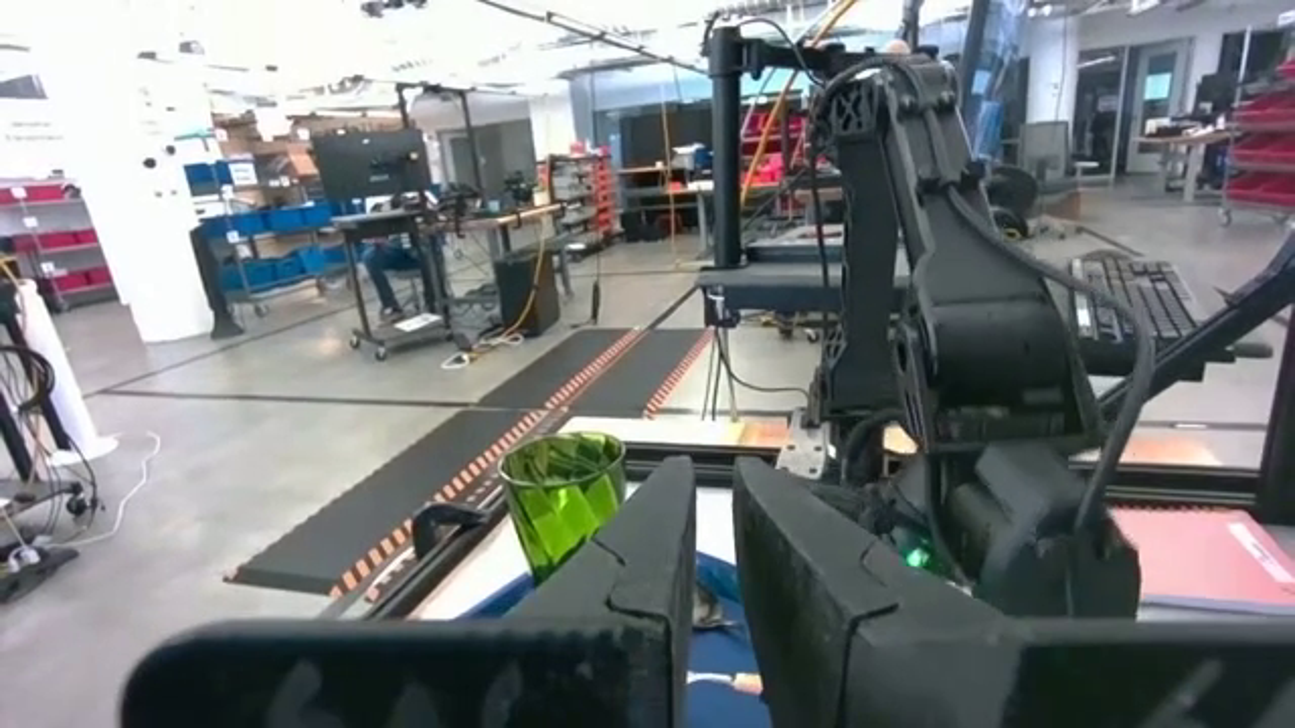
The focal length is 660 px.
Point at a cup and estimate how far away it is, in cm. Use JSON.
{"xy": [587, 474], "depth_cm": 51.9}
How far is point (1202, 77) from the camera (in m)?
4.874
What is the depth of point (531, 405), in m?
3.455
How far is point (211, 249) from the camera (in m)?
5.162
